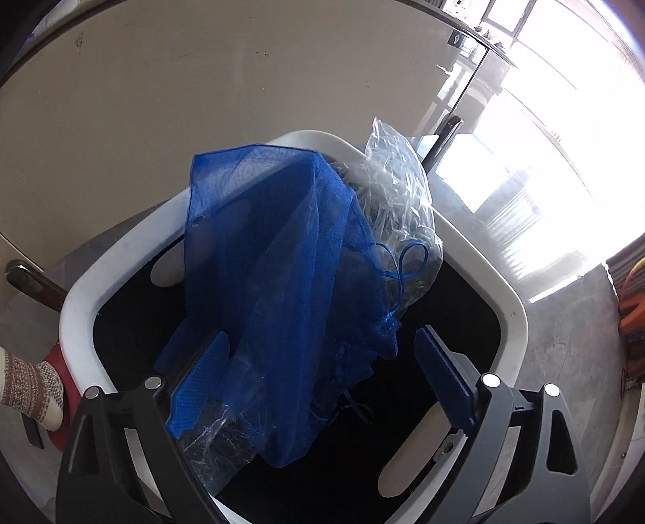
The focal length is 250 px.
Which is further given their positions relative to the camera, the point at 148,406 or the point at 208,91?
the point at 208,91

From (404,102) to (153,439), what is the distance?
1.362 feet

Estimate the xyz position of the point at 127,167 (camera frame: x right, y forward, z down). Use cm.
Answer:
(-18.5, 16.9, -9.4)

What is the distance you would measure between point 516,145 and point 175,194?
1.682 metres

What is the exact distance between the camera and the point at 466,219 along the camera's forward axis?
57.6 centimetres

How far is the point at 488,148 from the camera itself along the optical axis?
87.5 centimetres

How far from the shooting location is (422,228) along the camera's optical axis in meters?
0.122

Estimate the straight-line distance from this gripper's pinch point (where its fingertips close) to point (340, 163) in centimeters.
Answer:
9.9

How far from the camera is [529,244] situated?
628 millimetres

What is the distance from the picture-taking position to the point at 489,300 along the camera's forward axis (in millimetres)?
124

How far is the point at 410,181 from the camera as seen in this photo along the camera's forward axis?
127 millimetres

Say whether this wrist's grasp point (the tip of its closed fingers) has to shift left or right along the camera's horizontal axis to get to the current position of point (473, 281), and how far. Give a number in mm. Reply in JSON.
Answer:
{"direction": "right", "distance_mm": 89}

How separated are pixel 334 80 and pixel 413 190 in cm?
18.5

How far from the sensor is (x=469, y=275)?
127 mm

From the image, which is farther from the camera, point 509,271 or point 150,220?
point 509,271

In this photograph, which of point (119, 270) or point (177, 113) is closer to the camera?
point (119, 270)

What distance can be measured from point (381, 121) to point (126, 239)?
1.154ft

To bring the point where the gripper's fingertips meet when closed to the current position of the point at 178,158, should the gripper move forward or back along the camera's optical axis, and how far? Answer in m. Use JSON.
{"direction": "forward", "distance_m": 0.074}

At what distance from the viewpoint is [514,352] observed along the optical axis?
106 mm

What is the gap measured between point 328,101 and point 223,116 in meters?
0.122

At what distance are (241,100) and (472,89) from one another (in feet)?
1.377

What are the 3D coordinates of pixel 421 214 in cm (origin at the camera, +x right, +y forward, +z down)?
(5.4, 12.4, -2.8)

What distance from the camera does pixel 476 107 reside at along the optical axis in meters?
0.375

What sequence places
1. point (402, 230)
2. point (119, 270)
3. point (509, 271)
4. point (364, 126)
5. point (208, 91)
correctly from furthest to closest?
point (509, 271)
point (364, 126)
point (208, 91)
point (402, 230)
point (119, 270)

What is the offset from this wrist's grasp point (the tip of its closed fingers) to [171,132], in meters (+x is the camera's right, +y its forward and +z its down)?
(-0.138, 0.043, -0.159)

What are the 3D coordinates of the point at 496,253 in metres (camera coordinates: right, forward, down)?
(0.478, 0.553, -0.033)

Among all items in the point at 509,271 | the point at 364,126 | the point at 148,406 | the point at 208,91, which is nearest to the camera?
the point at 148,406
